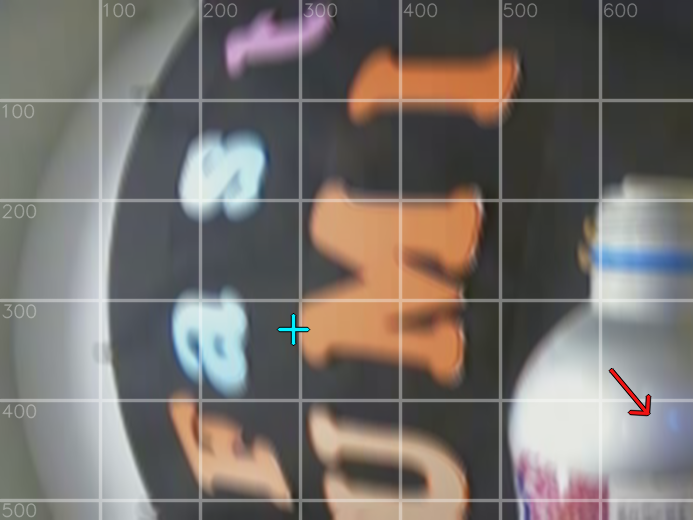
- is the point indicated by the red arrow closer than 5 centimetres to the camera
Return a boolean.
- False
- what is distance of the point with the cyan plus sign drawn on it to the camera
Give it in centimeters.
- The point with the cyan plus sign drawn on it sits about 96.1 centimetres away.
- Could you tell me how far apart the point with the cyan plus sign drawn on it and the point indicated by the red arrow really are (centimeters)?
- It comes to 89.7 centimetres.
